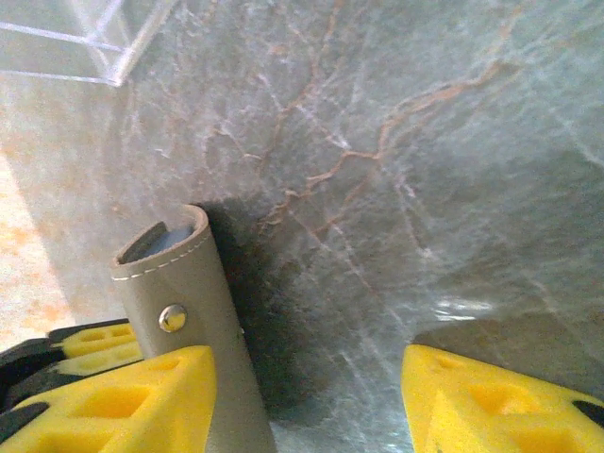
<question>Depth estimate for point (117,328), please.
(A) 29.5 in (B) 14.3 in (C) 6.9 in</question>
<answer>(C)</answer>
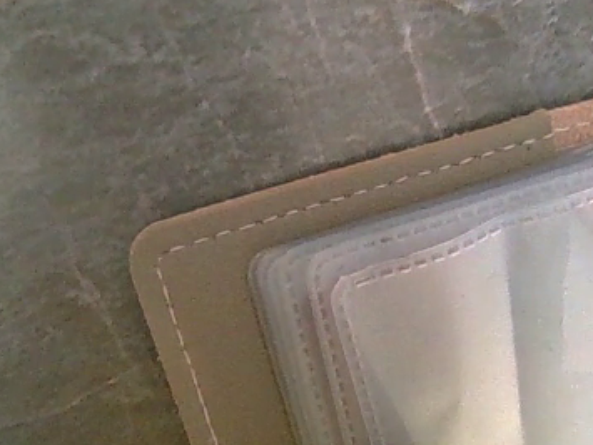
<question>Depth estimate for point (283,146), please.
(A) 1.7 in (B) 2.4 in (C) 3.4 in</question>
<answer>(C)</answer>
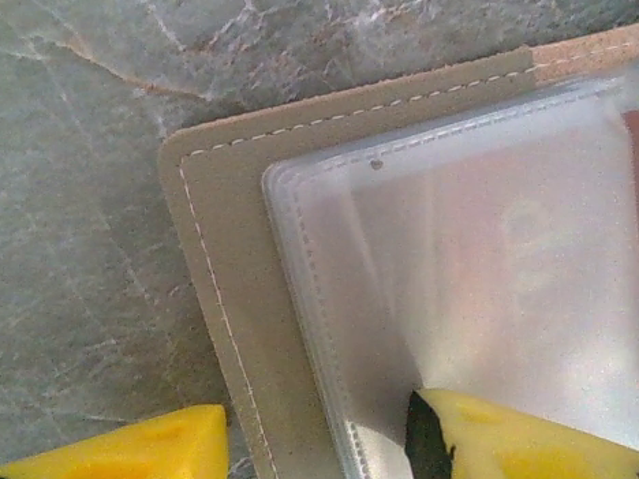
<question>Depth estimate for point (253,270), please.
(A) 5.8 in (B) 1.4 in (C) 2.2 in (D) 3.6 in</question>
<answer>(D)</answer>
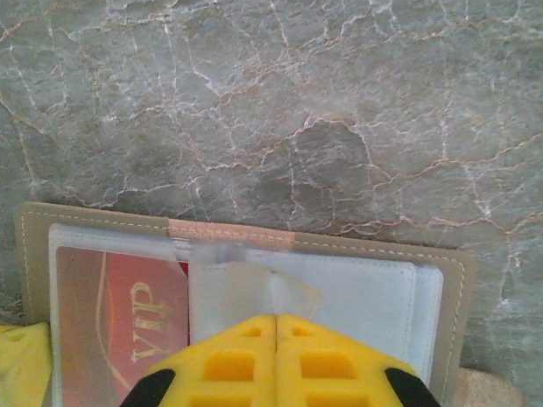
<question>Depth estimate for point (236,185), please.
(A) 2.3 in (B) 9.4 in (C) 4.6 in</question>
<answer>(C)</answer>
